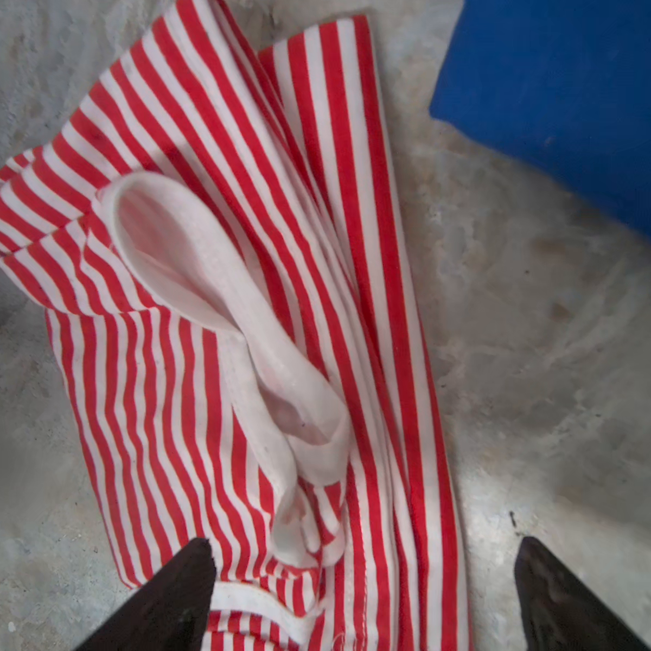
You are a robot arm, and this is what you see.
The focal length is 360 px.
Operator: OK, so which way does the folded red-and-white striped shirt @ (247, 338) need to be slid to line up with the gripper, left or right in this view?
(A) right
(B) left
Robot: A
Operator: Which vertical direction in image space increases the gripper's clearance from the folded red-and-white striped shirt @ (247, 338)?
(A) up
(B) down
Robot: B
